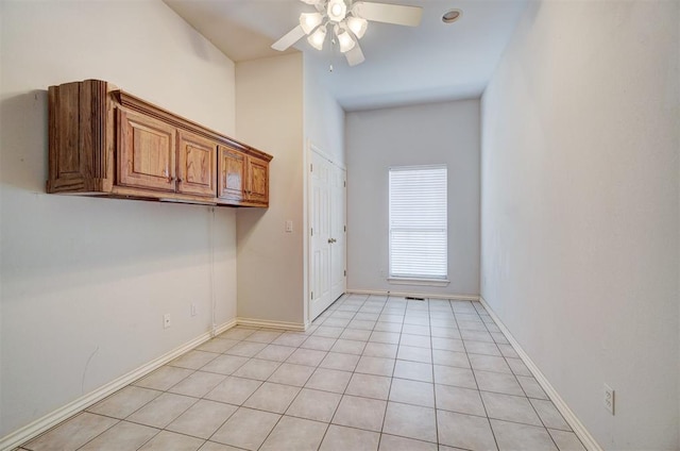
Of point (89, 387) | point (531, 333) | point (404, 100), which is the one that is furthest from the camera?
point (404, 100)

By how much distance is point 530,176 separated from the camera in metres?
2.48

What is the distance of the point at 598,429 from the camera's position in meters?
1.55

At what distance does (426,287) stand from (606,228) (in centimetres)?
347

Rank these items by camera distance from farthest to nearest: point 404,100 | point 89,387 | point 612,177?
point 404,100 → point 89,387 → point 612,177

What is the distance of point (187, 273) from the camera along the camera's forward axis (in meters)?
2.81

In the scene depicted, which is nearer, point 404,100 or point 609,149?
point 609,149

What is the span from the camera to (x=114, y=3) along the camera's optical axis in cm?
212

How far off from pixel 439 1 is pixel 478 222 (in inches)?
123

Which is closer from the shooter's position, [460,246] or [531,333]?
[531,333]

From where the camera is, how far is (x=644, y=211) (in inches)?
49.1

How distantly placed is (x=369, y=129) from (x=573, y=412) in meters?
4.37

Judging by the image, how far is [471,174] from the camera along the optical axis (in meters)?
4.64

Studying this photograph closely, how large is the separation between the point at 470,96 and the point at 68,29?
4.61 metres

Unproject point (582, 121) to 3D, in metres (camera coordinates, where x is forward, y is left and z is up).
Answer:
(1.70, -1.41, 0.60)

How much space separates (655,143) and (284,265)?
9.85 feet

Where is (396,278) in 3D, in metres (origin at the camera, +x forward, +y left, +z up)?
(4.92, -0.95, -0.88)

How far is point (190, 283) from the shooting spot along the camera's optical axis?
112 inches

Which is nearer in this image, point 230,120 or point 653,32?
point 653,32

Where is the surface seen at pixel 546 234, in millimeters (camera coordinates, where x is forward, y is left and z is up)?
(2166, -1526, -67)

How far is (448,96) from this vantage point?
14.7ft

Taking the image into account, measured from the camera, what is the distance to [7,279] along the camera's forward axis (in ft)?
5.23

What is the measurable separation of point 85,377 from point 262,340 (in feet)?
4.71
